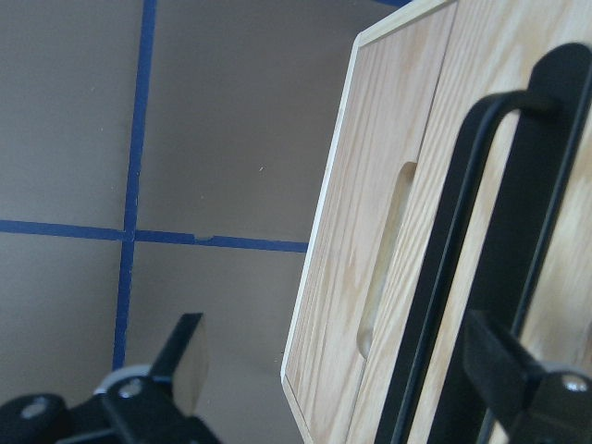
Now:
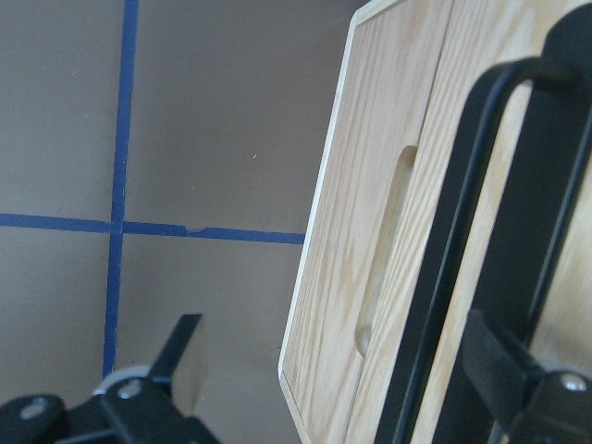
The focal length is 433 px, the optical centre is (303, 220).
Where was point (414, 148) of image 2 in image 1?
[414, 164]
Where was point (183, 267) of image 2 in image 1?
[191, 274]
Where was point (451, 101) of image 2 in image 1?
[448, 122]
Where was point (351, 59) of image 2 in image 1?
[353, 78]
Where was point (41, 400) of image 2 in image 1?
on the gripper
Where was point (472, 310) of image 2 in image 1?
[469, 312]
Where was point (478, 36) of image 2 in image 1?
[472, 65]
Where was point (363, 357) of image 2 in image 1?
[364, 359]
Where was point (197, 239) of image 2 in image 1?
[205, 247]
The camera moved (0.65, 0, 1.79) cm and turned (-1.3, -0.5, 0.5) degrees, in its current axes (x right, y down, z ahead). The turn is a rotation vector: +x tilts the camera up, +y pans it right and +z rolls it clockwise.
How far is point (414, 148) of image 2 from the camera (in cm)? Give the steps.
Same point in image 1: (414, 164)
Lens distortion: small
With the camera's turn undone = (414, 164) rotated by (1.3, 0.5, -0.5) degrees = (418, 153)
Disparity in y = 153 − 148 = 5 px, too small to triangulate
Estimated depth ≈ 23.4 cm
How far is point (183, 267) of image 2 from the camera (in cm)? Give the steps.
Same point in image 1: (191, 274)
Lens distortion: small
With the camera's turn undone = (191, 274) rotated by (1.3, 0.5, -0.5) degrees = (196, 265)
Disparity in x = 196 − 183 = 13 px
Pixels from centre = 196 − 303 = -107 px
Depth = (focal length × move right − pixels from centre × move ahead) / disparity = (433 × 0.65 − (-107) × 1.79) / 13 = (281.45 − (-191.53)) / 13 = 472.98 / 13 = 36.4 cm
